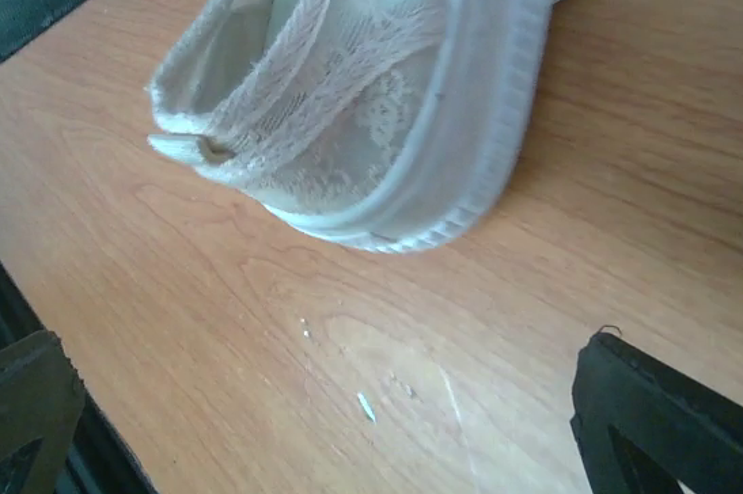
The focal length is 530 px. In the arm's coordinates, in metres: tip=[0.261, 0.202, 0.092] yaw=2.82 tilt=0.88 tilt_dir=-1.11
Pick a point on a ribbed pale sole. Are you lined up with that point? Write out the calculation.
Ribbed pale sole: pixel (503, 29)
Spot straight below the gripper: (505, 314)
Error right in the picture ≈ 0.015 m
Error up in the picture ≈ 0.075 m
Picture right, in the arm's axes = (cos(yaw), sin(yaw)) = (cos(2.82), sin(2.82)) = (-0.949, 0.316)
Picture up, in the arm's axes = (-sin(yaw), cos(yaw)) = (-0.316, -0.949)
Move = error right × picture right + error up × picture up = 0.015 × (-0.949, 0.316) + 0.075 × (-0.316, -0.949) = (-0.038, -0.066) m
Target = tip + move = (0.261, 0.202) + (-0.038, -0.066) = (0.223, 0.136) m
Distance to move = √((-0.038)² + (-0.066)²) = 0.076 m
Lined up (within 0.02 m)? 0.076 ≥ 0.02, so no
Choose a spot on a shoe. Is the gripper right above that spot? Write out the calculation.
Shoe: pixel (349, 80)
Spot straight below the gripper: (505, 314)
Error right in the picture ≈ -0.007 m
Error up in the picture ≈ 0.058 m
Picture right, in the arm's axes = (cos(yaw), sin(yaw)) = (cos(2.82), sin(2.82)) = (-0.949, 0.316)
Picture up, in the arm's axes = (-sin(yaw), cos(yaw)) = (-0.316, -0.949)
Move = error right × picture right + error up × picture up = -0.007 × (-0.949, 0.316) + 0.058 × (-0.316, -0.949) = (-0.012, -0.057) m
Target = tip + move = (0.261, 0.202) + (-0.012, -0.057) = (0.249, 0.145) m
Distance to move = √((-0.012)² + (-0.057)²) = 0.058 m
Lined up (within 0.02 m)? 0.058 ≥ 0.02, so no
